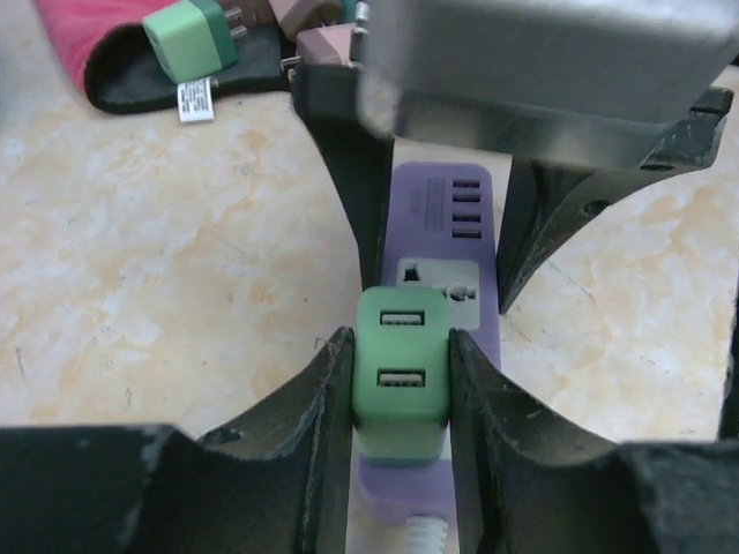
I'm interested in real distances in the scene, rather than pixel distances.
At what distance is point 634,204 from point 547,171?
0.141 meters

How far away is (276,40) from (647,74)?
35.3 centimetres

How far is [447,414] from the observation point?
12.3 centimetres

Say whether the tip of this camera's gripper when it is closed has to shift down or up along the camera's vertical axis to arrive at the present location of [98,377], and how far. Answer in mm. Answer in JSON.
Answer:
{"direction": "down", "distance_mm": 25}

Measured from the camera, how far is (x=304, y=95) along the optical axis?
10.8cm

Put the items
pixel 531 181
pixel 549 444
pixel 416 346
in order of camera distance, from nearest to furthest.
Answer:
1. pixel 549 444
2. pixel 416 346
3. pixel 531 181

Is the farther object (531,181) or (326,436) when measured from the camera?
(531,181)

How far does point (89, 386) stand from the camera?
22.5cm

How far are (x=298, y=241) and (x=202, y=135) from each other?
0.108 metres

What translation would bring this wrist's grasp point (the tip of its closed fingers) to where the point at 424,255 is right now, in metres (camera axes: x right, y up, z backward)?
(0.013, 0.028, -0.055)

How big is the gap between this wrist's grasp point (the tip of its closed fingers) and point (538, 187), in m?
0.066

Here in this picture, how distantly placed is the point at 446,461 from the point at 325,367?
0.065 metres

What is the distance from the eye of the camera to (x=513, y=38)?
5.0 centimetres

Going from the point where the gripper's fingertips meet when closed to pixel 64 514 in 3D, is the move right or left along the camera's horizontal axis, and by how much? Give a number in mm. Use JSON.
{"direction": "left", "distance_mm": 29}

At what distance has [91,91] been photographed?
1.057 ft

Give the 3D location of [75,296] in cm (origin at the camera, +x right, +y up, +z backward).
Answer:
(-14.3, -0.9, -25.2)

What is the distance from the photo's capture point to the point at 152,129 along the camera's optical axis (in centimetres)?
31.9

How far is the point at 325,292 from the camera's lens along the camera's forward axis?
0.243 meters

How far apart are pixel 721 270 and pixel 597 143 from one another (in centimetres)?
22.6

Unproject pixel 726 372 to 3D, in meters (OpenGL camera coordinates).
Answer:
(0.156, -0.042, -0.205)

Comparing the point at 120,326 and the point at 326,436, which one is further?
the point at 120,326

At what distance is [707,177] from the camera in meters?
0.268

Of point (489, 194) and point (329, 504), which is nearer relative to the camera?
point (329, 504)

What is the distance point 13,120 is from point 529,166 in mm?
333

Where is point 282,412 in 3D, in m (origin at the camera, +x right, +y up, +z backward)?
(-0.015, -0.023, -0.087)

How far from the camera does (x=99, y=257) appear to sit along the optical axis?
0.264 m

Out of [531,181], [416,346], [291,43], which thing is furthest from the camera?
[291,43]
